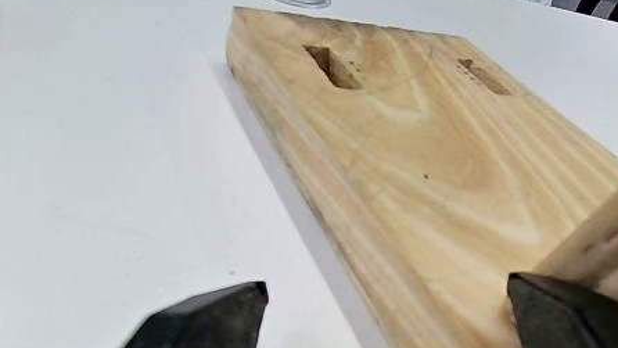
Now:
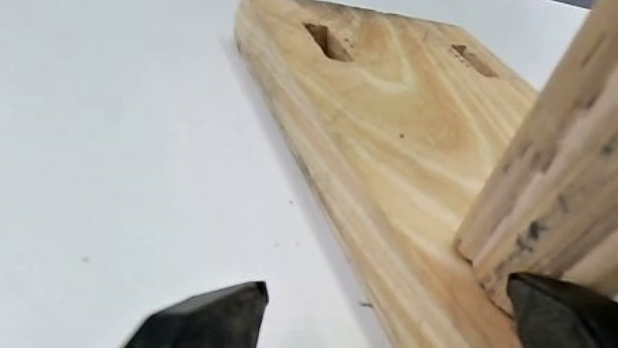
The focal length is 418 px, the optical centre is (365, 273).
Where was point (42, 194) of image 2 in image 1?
[172, 198]
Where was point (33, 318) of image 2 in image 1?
hidden
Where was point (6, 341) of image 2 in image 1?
hidden
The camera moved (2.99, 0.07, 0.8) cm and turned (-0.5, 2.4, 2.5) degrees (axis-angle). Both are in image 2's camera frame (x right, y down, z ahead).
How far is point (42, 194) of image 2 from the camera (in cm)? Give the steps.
Match in image 1: (172, 198)
Lens distortion: small
Without the rotation = (172, 198) rotated by (0.5, -2.4, -2.5) degrees = (147, 202)
Disparity in x = 147 − 42 = 105 px
Pixels from centre = 147 − 365 = -218 px
Depth = (focal length × move right − pixels from centre × move ahead) / disparity = (418 × 2.99 − (-218) × 0.8) / 105 = (1249.82 − (-174.4)) / 105 = 1424.22 / 105 = 13.6 cm
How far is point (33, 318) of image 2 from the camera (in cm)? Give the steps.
Match in image 1: hidden, so can't triangulate
Depth ≈ 11.1 cm
